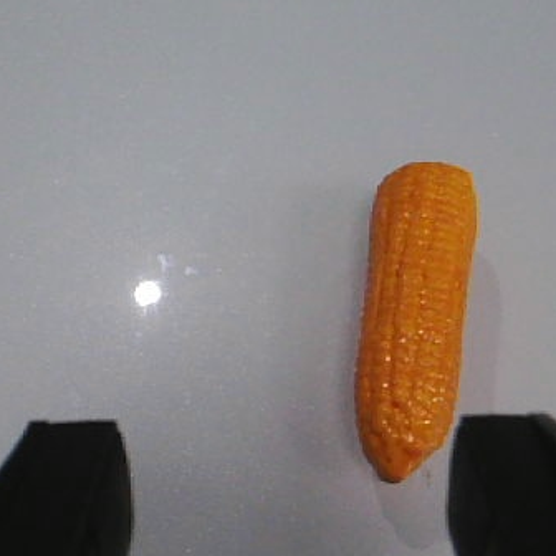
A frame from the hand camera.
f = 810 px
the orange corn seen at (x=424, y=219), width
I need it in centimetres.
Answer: roughly 3.8 cm
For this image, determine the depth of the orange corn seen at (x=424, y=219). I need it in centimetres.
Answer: 32.8 cm, roughly.
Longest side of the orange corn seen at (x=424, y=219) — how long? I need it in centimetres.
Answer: Roughly 13.2 cm.
